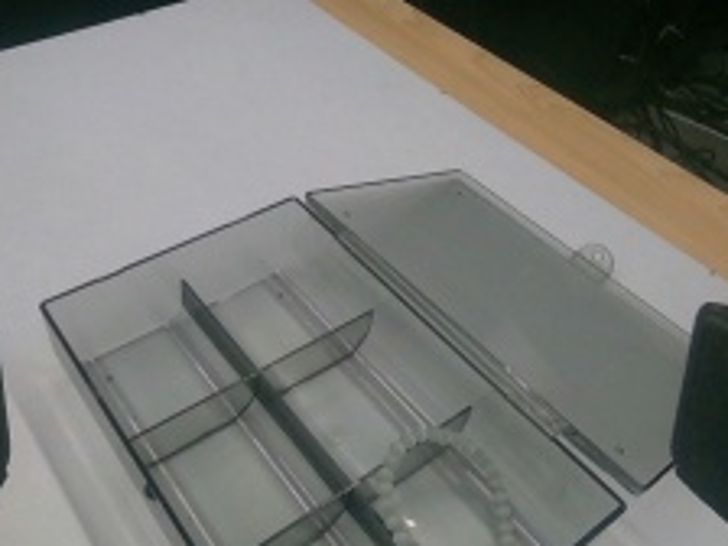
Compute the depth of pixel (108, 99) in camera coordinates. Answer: 43.7 cm
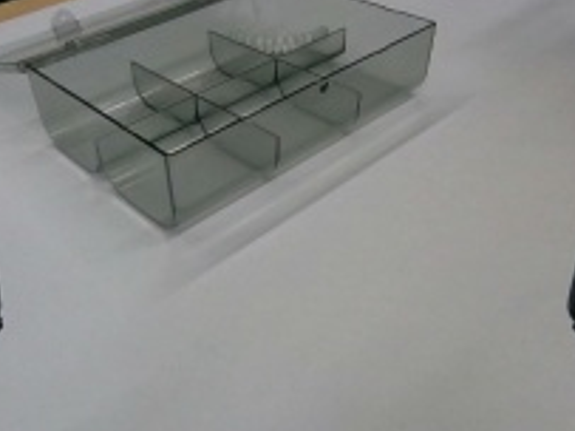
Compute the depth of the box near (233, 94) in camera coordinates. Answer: 36.3 cm
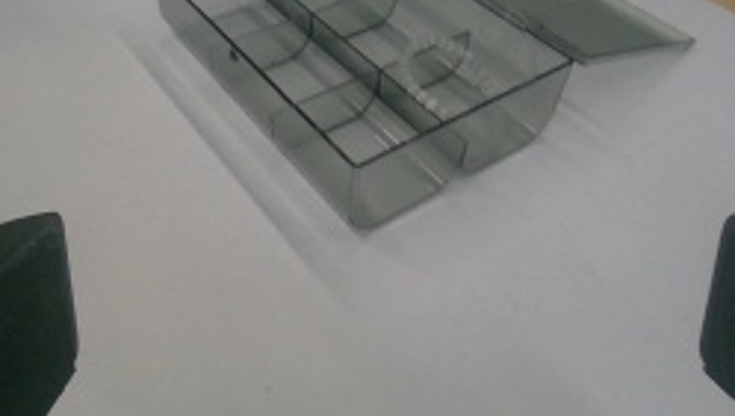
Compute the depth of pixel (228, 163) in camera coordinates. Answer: 29.6 cm
